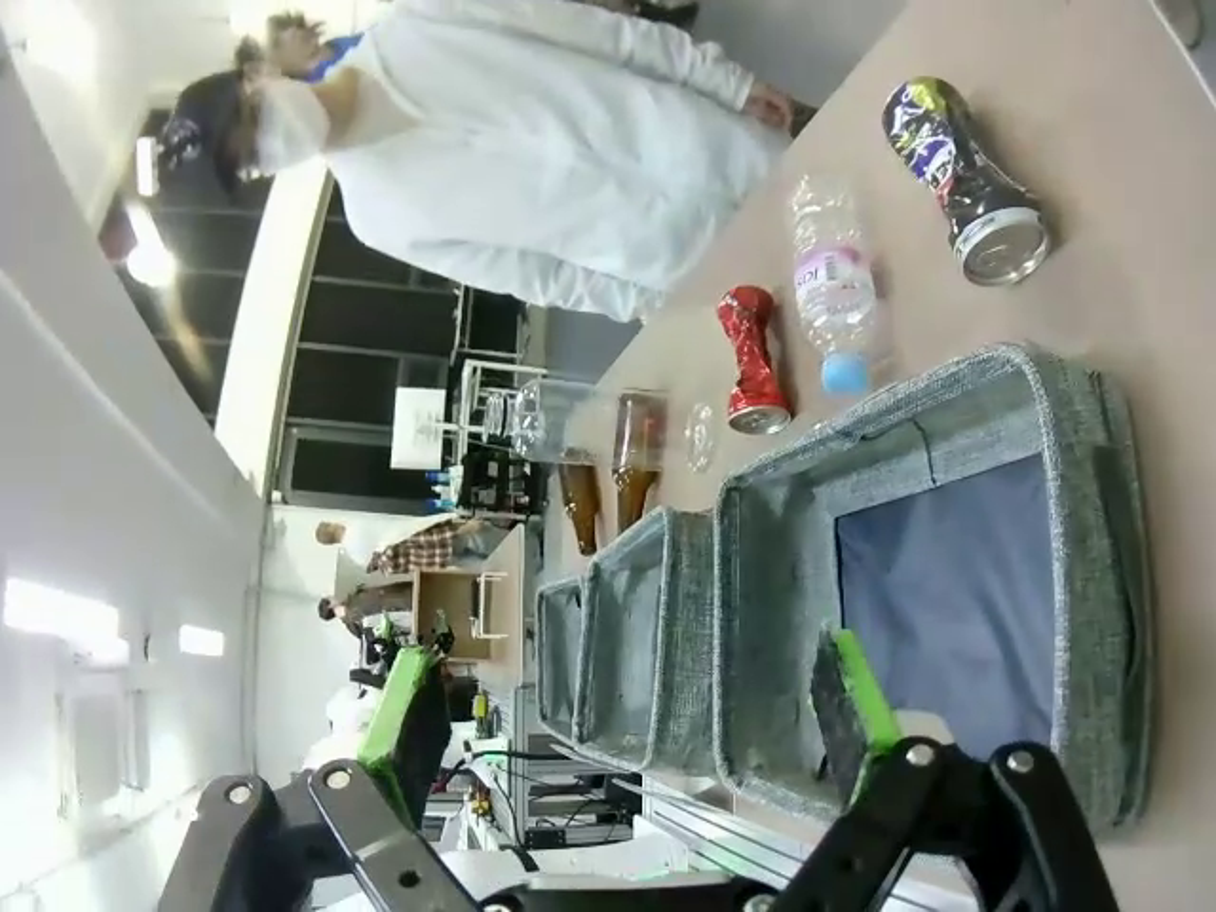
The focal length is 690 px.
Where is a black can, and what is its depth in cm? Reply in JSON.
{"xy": [962, 158], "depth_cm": 31.2}
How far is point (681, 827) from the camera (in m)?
0.948
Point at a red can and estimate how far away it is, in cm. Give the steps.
Position in the image: (753, 356)
Edge pixels: (746, 285), (762, 434)
Span in pixels = sqrt((762 - 746)^2 + (434 - 285)^2) = 150 px
True span: about 13.0 cm
Distance from the camera = focal length * true span / span in pixels = 690 * 13.0 / 150 = 59.8 cm
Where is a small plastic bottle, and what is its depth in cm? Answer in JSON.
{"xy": [829, 284], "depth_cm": 43.6}
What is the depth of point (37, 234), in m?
1.884
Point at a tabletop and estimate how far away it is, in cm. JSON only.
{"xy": [1140, 105], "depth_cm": 23.4}
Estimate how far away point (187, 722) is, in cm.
334.1
